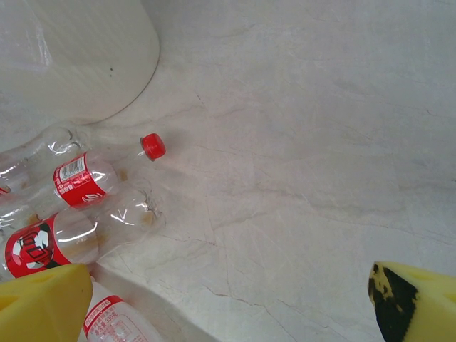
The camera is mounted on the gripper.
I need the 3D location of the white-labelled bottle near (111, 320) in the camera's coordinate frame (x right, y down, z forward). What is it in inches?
(-4.3, 5.7, 10.6)
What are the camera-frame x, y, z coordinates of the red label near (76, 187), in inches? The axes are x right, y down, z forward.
(-6.7, 0.7, 12.7)
